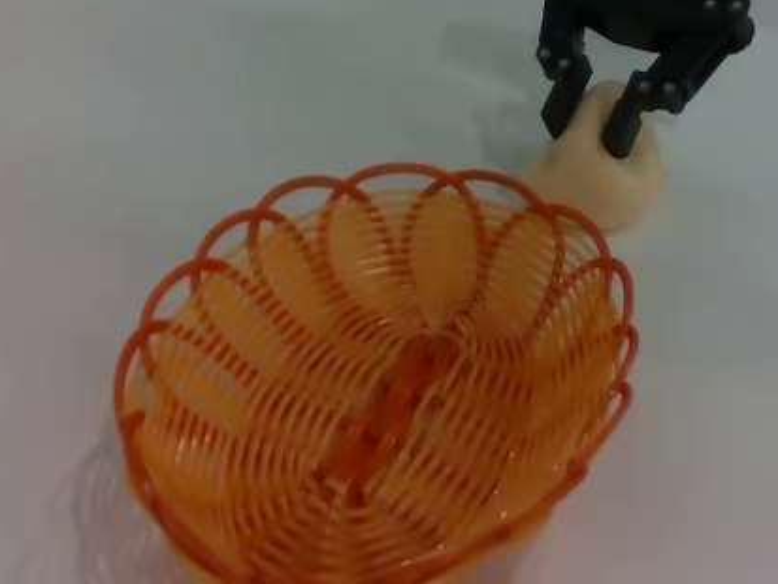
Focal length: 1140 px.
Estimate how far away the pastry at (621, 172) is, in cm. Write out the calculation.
Real size ~ 4.9 cm
Opposite edges: (567, 128), (655, 200)
Size in pixels = sqrt((655 - 567)**2 + (200 - 128)**2) = 114 px
Distance from the camera = focal length * real size / size in pixels = 1140 * 4.9 / 114 = 49.0 cm
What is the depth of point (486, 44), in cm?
59.1
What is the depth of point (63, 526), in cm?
32.5
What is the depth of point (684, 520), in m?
0.352
